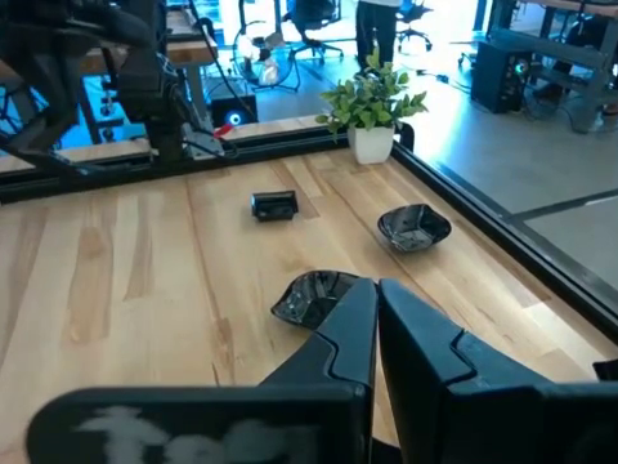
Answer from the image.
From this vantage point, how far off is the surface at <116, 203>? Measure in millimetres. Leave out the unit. 637
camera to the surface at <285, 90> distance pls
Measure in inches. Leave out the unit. 150.5
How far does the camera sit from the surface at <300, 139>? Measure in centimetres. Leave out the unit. 78.0
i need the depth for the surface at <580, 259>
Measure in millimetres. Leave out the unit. 1788
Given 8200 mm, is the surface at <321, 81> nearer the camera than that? Yes
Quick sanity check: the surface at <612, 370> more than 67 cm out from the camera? No
